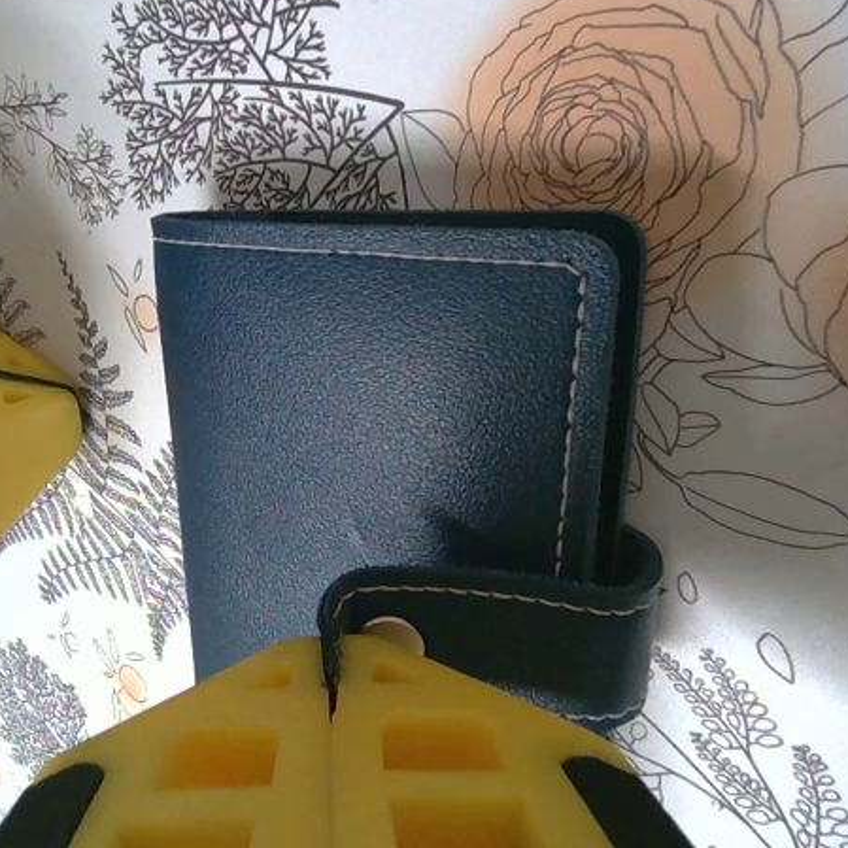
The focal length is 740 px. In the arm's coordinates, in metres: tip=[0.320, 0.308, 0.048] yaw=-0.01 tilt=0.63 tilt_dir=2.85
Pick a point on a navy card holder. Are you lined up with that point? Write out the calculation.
Navy card holder: at (373, 433)
Spot straight below the gripper: (451, 561)
Gap right in the image: about -0.003 m
Gap up in the image: about 0.027 m
Image right, in the arm's axes = (cos(yaw), sin(yaw)) = (cos(-0.01), sin(-0.01)) = (1.000, -0.010)
Image up, in the arm's axes = (-sin(yaw), cos(yaw)) = (0.010, 1.000)
Move = gap right * image right + gap up * image up = -0.003 * (1.000, -0.010) + 0.027 * (0.010, 1.000) = (-0.003, 0.027) m
Target = tip + move = (0.320, 0.308) + (-0.003, 0.027) = (0.317, 0.335) m
Distance to move = sqrt((-0.003)^2 + 0.027^2) = 0.027 m
Lined up (within 0.02 m)? 0.027 >= 0.02, so no
